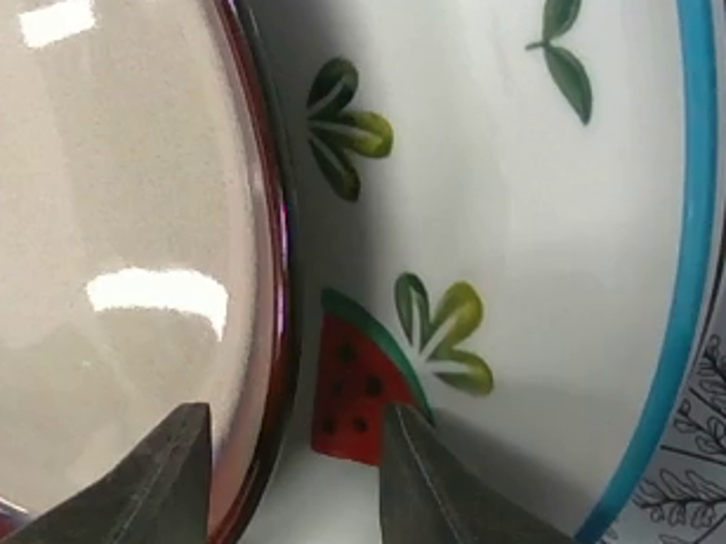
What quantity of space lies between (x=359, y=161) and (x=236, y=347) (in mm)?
40

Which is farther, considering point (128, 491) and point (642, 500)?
point (642, 500)

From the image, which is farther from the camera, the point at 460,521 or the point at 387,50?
the point at 387,50

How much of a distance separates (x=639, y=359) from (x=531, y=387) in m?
0.022

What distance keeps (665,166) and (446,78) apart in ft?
0.114

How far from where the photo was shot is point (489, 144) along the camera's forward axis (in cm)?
12.5

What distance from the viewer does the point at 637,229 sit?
0.109 meters

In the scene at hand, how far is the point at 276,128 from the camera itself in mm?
129

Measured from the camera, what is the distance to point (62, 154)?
6.77 inches

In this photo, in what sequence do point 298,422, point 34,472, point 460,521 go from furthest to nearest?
point 34,472
point 298,422
point 460,521

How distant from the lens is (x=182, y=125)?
0.496 feet

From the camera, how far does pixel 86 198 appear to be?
0.173 metres

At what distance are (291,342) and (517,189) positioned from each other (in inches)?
1.56

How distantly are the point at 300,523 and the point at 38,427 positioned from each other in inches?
2.75

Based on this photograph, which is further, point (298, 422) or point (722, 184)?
point (298, 422)

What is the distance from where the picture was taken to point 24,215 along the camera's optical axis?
0.185 m

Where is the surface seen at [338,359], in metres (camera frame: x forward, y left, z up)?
(0.163, 0.005, -0.015)

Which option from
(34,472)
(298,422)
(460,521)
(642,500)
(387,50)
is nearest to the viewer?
(460,521)

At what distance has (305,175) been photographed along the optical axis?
15.3cm

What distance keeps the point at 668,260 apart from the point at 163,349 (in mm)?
100

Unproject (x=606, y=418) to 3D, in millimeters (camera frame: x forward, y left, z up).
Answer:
(119, -31, -19)

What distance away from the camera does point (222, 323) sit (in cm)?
16.1

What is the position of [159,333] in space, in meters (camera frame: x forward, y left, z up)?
(0.173, 0.039, -0.012)
